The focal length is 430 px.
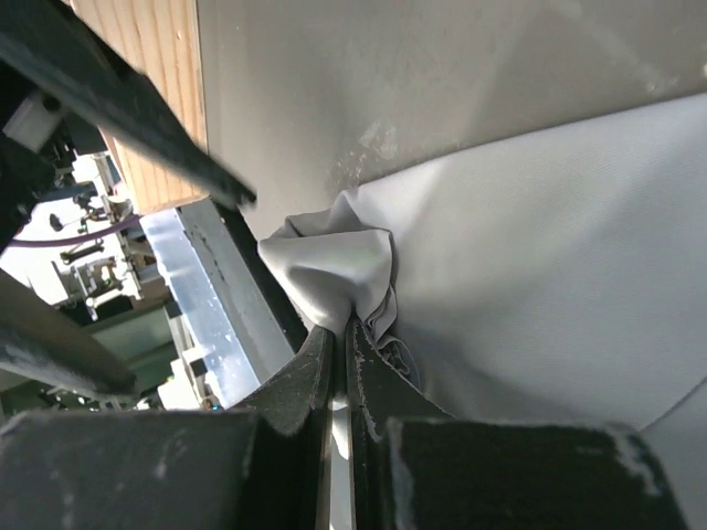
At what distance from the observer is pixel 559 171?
7.3 cm

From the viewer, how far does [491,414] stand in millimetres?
109

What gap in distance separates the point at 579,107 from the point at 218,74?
0.594 feet

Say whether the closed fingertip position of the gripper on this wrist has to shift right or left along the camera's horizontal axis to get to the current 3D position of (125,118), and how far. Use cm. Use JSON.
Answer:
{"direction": "left", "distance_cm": 4.7}

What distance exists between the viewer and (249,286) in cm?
29.4

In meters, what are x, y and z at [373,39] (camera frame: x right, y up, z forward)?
(0.005, 0.054, 0.102)

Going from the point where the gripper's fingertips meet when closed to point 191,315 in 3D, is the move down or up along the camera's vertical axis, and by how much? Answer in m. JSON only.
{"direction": "down", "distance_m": 0.050}

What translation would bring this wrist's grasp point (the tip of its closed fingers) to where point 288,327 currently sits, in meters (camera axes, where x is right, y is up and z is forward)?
(-0.036, -0.016, 0.116)

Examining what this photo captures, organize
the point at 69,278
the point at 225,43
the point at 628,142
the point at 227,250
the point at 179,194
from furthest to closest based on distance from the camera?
1. the point at 69,278
2. the point at 227,250
3. the point at 179,194
4. the point at 225,43
5. the point at 628,142

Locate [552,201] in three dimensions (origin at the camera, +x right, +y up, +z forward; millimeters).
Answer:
(35, 12, 76)

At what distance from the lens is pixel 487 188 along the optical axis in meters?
0.088

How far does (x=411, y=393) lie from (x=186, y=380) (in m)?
0.991

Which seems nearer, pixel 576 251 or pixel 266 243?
pixel 576 251

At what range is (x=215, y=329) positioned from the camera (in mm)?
472

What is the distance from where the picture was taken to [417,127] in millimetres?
100

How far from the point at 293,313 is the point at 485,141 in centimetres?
20.0

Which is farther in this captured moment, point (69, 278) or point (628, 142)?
point (69, 278)

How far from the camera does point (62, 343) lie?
0.094 meters

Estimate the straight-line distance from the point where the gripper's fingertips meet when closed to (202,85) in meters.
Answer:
0.163

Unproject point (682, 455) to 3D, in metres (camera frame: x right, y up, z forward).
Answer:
(0.054, -0.031, 0.070)

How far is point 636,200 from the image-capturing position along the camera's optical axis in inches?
2.52

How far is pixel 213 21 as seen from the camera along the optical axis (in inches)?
7.27

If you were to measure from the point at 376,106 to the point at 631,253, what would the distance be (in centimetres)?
6.9

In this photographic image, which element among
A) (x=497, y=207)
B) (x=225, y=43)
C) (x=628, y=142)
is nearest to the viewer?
(x=628, y=142)

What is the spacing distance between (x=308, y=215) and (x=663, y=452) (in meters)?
0.108

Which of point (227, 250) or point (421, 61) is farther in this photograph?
point (227, 250)

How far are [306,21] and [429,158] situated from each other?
0.197 ft
